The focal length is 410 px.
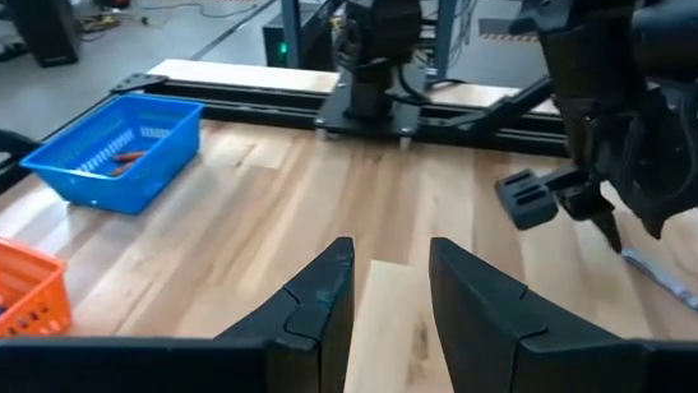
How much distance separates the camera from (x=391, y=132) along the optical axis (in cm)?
50.1

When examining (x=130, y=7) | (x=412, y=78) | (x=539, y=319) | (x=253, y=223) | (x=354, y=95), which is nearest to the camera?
(x=539, y=319)

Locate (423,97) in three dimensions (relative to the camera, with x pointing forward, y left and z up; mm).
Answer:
(539, -98, 130)

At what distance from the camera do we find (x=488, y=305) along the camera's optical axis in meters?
0.07

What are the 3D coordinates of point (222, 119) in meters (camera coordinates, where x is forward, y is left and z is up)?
(0.572, 0.174, 0.107)

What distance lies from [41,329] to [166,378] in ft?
1.13

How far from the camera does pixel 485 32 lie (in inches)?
125.59

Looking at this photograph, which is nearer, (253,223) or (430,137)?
(253,223)

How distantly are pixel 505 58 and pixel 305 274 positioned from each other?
3.06 metres

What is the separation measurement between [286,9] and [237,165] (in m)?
1.23

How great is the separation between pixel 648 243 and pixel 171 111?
52.9 centimetres

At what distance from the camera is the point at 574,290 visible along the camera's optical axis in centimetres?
33.8

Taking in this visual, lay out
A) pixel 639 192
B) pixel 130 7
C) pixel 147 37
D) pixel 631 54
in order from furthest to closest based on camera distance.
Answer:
pixel 130 7 > pixel 147 37 > pixel 639 192 > pixel 631 54

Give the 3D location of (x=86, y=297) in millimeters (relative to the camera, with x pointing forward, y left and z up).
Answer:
(345, 217, -84)

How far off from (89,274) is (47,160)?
5.67 inches

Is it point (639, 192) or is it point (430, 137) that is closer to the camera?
point (639, 192)

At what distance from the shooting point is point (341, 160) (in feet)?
1.62

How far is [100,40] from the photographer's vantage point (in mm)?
3442

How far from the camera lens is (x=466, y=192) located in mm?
440

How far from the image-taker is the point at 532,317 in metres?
0.06

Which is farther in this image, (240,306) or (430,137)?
(430,137)

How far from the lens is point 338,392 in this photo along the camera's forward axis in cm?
7.8

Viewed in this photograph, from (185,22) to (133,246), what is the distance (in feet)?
12.85
